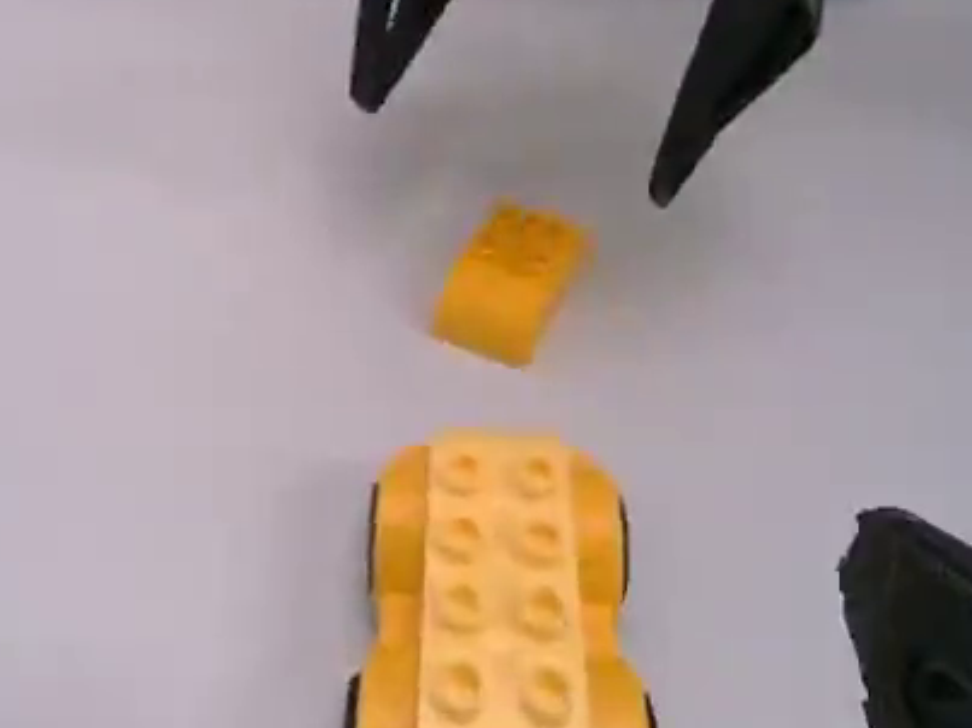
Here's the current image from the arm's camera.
Input: Which horizontal and vertical shift centers the end effector on the yellow car at (498,685)? Round it.
Output: 2 cm to the right and 8 cm down
Input: If I'm looking through this camera, how far away is the yellow block at (519,263)? Round it.
Output: About 29 cm
Input: What forward advance puts the fingertips level with the yellow car at (498,685)? Round it.
Output: About 5 cm
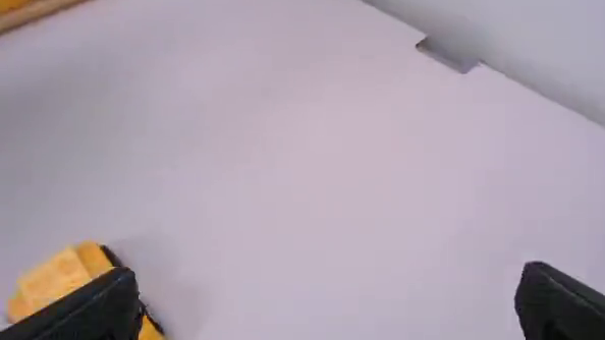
Input: If I'm looking through this camera, how far away is the yellow car at (75,266)? Round it.
Output: About 24 cm
